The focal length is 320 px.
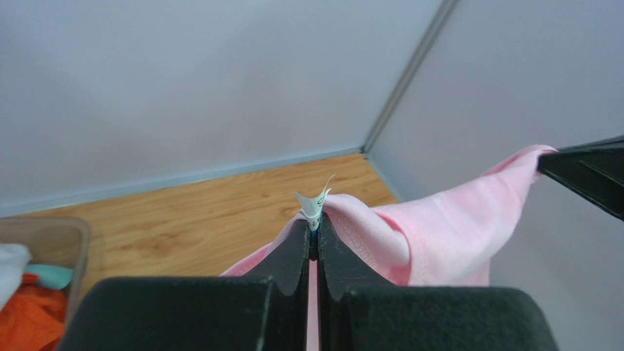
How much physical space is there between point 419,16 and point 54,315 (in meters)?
0.954

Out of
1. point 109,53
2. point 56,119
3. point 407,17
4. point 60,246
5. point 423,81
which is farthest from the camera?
point 423,81

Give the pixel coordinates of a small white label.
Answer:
(316, 201)

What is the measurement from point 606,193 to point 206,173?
0.768m

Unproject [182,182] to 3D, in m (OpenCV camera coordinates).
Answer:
(-0.334, 0.008, 0.788)

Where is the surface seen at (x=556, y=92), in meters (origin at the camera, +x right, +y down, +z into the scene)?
(0.495, -0.177, 0.645)

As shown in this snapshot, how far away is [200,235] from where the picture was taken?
0.712m

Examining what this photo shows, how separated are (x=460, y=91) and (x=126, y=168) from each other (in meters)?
0.829

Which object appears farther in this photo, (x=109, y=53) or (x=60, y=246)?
(x=60, y=246)

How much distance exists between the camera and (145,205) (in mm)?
716

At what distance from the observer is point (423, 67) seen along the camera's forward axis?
0.899m

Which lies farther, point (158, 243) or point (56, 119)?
point (158, 243)

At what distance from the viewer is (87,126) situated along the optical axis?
1.887 ft

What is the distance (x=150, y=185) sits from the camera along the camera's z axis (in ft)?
2.456

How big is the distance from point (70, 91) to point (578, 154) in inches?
27.16

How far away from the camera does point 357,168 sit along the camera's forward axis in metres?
1.035

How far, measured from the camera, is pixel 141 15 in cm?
48.9

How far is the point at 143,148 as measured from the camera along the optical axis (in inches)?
26.57
